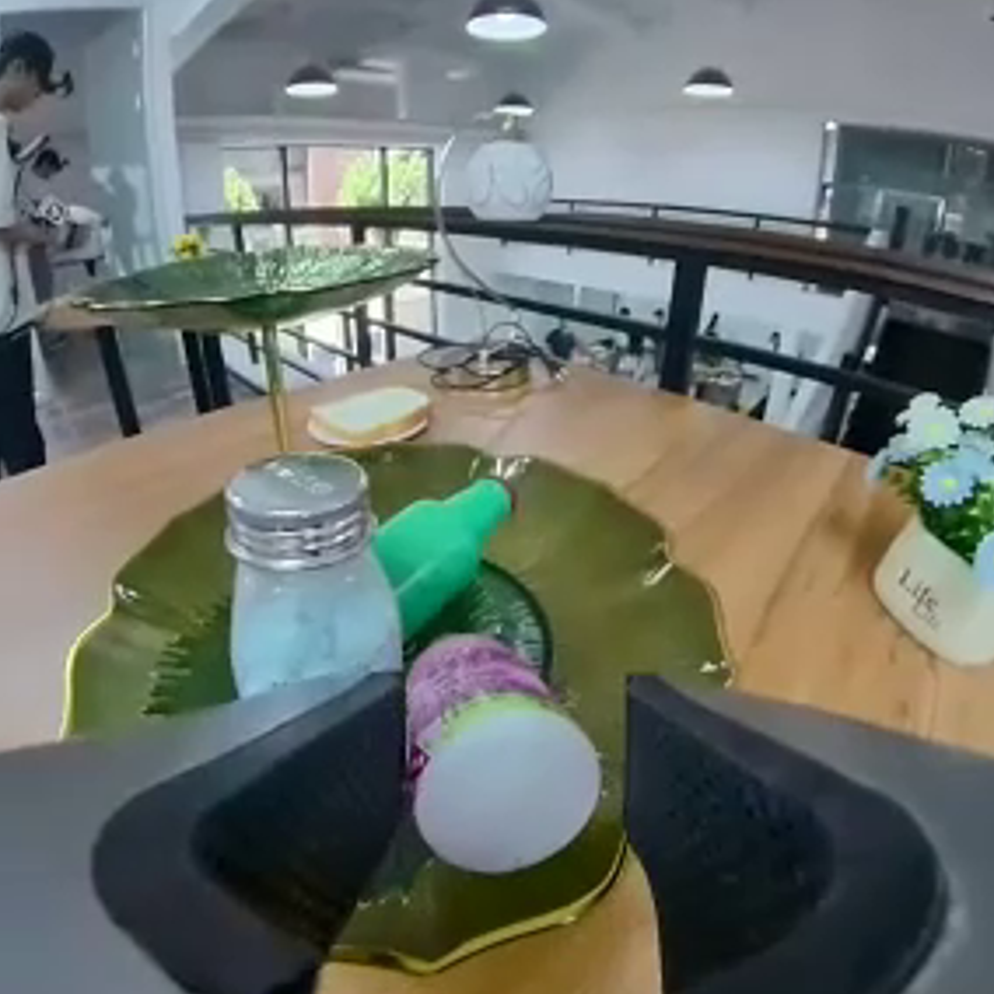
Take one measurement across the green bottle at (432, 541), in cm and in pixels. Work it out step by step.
Real size ≈ 3.3 cm
Edge pixels: (403, 512), (470, 579)
Size in pixels = sqrt((470 - 403)^2 + (579 - 512)^2) = 95 px
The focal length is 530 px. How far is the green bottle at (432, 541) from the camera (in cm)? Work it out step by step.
Depth = focal length * real size / size in pixels = 530 * 3.3 / 95 = 18.4 cm
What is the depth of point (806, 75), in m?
4.23
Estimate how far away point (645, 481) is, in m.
0.56
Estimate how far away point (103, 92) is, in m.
2.77
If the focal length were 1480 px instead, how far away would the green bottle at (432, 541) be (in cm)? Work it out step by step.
Depth = focal length * real size / size in pixels = 1480 * 3.3 / 95 = 51.4 cm
